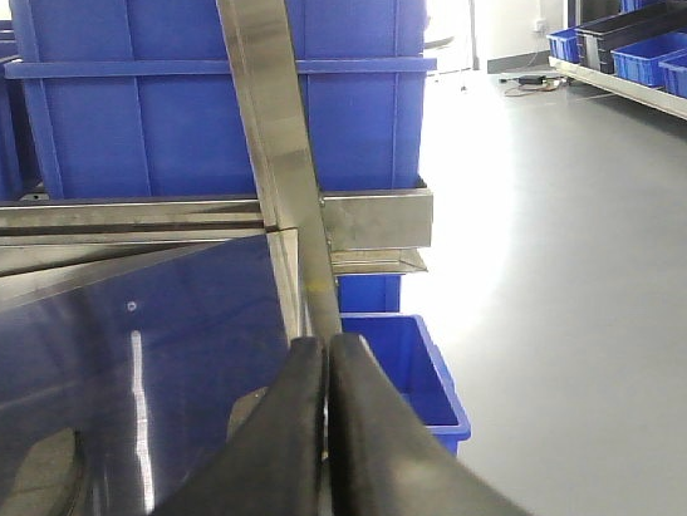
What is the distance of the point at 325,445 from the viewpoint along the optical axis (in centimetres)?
9.3

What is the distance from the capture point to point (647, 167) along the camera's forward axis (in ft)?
9.21

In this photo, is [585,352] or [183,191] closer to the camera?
[183,191]

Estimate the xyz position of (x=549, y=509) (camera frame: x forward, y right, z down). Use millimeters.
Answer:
(1281, 407, 497)

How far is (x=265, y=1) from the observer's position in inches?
21.88

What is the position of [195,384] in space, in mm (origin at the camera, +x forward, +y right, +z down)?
(422, -100, 86)

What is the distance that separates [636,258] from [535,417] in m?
0.89

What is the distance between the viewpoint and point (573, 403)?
1540 millimetres

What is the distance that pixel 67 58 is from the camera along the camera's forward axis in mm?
655

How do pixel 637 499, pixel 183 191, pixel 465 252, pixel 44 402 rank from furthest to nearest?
1. pixel 465 252
2. pixel 637 499
3. pixel 183 191
4. pixel 44 402

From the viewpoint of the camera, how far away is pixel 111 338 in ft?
1.62

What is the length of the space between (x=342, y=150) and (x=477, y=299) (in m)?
1.39

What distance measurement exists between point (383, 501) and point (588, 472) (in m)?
1.44

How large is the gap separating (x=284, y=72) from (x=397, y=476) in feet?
1.81

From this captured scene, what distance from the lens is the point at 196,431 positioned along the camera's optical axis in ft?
1.24

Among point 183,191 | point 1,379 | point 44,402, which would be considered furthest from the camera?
point 183,191

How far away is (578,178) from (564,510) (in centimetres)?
184.8

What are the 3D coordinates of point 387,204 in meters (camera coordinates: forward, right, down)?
(0.710, 0.050, -0.062)

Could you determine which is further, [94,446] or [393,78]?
[393,78]

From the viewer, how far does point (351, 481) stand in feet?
0.25

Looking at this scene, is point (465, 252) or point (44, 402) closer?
point (44, 402)

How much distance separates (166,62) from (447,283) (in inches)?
63.54

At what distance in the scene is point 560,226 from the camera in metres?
2.41
